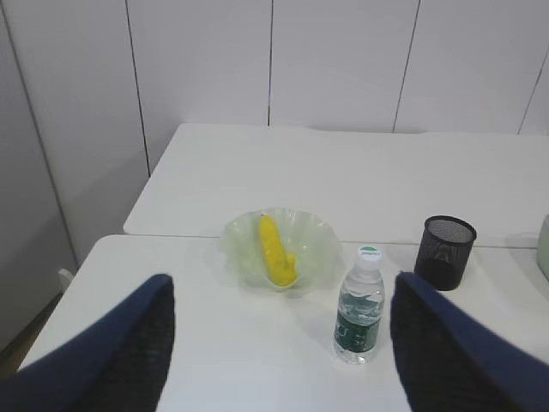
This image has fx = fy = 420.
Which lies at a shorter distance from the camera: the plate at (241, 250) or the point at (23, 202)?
The nearer one is the plate at (241, 250).
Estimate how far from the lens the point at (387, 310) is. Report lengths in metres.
0.693m, roughly.
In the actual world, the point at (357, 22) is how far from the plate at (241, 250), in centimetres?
Close to 77.7cm.
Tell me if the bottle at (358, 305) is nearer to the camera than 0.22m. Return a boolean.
false
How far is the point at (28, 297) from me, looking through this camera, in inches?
It's roughly 56.7in from the lens.
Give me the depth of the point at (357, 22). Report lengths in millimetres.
Depth: 1198mm.
